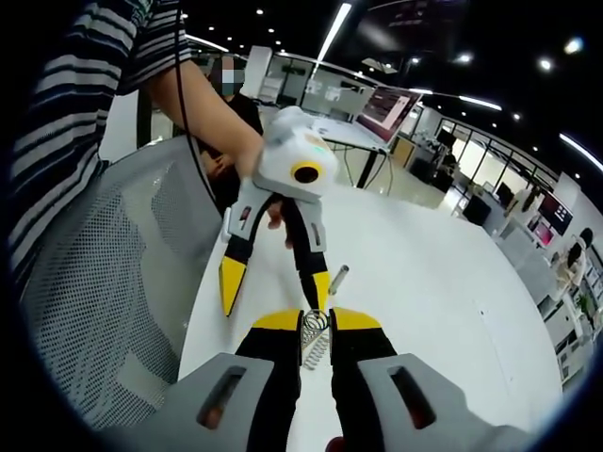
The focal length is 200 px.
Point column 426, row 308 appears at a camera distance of 305mm.
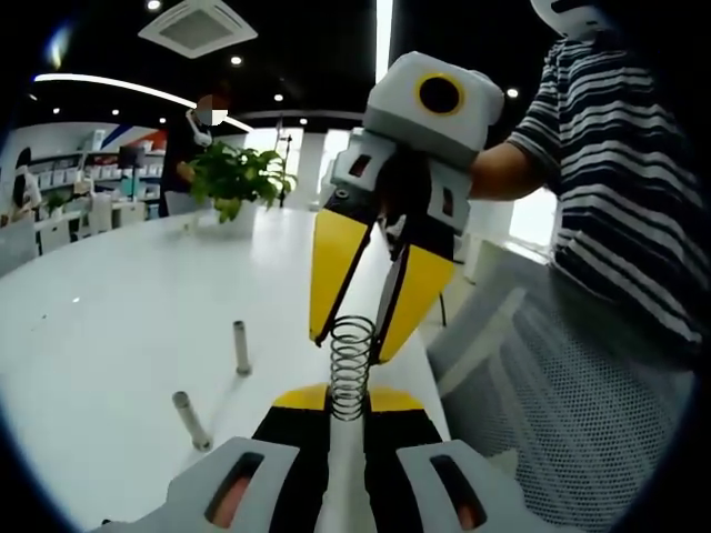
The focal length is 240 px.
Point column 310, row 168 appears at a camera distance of 4530mm.
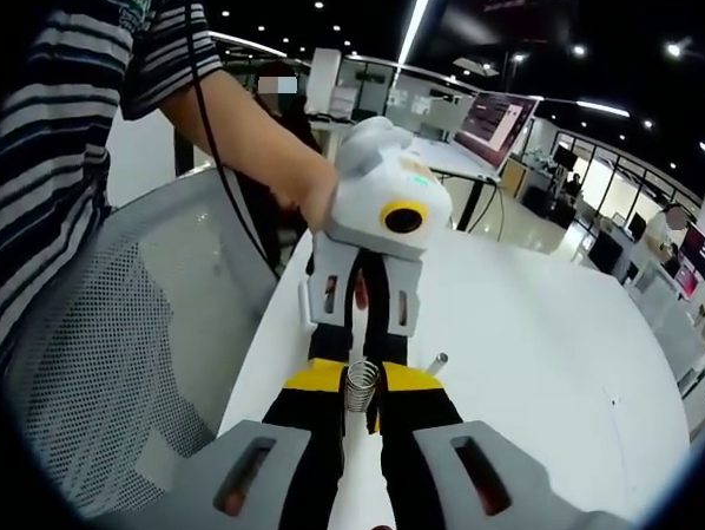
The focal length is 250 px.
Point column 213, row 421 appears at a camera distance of 189mm.
